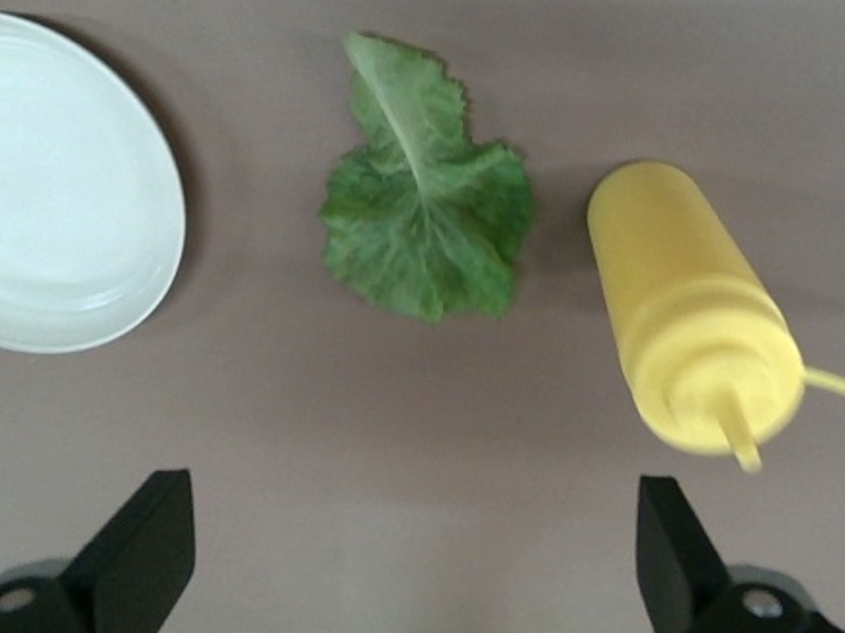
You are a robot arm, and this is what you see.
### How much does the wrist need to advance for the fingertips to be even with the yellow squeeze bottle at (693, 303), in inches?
4.3 in.

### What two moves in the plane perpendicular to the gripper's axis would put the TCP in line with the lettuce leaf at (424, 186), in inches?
0.5 in to the left, 1.9 in up.

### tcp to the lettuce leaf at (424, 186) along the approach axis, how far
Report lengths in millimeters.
249 mm.

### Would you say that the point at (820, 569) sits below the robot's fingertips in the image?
Yes.

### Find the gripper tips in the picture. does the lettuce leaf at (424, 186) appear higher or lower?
Higher.

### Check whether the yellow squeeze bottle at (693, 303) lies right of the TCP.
Yes.

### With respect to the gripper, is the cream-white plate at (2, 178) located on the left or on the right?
Left.

